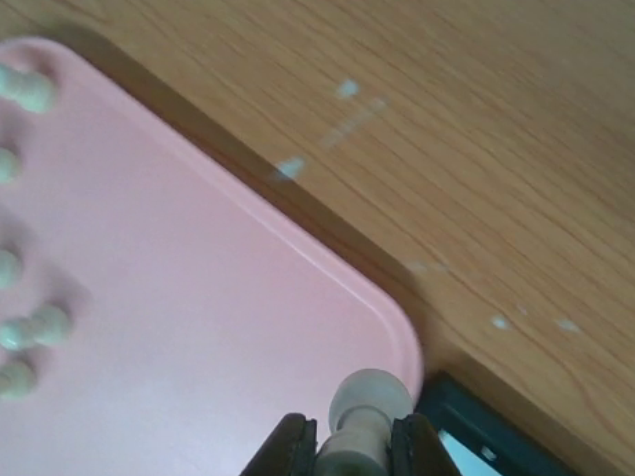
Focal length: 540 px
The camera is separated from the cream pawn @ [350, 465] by 0.08 m.
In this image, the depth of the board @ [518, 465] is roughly 0.18 m.
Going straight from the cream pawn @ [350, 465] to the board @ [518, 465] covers 0.13 m.
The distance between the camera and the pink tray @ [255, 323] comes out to 0.22 m.
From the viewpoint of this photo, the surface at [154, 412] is 0.23 m away.
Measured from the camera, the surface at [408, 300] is 0.21 m away.
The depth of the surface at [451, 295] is 0.20 m.
